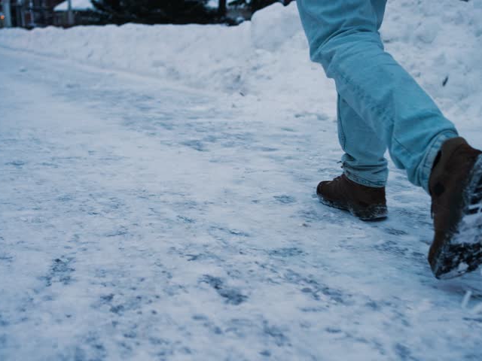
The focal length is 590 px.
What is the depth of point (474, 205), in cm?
119.4
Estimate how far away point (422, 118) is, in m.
1.275
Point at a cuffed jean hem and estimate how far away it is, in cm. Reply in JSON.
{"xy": [431, 158], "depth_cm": 124.4}
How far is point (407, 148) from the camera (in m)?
1.290
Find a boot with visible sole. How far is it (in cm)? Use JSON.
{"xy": [465, 205], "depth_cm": 118.9}
